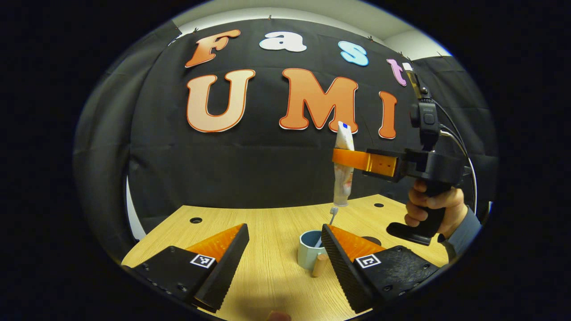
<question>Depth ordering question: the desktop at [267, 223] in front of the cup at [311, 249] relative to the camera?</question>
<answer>No.</answer>
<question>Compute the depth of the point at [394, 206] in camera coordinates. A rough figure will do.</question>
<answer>58 cm.</answer>
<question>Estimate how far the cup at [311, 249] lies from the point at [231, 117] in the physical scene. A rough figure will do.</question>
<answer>56 cm.</answer>
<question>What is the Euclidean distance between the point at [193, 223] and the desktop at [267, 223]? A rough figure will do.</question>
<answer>30 cm.</answer>
